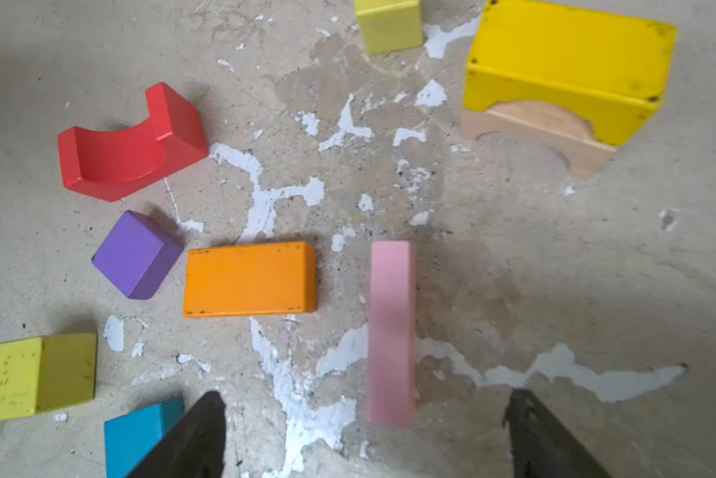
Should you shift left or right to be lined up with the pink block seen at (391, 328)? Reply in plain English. Right for the pink block seen at (391, 328).
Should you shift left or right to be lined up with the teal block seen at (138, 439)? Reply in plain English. Left for the teal block seen at (138, 439).
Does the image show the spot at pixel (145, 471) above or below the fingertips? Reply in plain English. The spot at pixel (145, 471) appears below the fingertips in the image.
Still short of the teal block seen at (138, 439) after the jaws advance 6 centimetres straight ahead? no
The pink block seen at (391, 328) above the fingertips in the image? Yes.
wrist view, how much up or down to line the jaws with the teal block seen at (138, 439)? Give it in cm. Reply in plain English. Go 7.3 centimetres down.
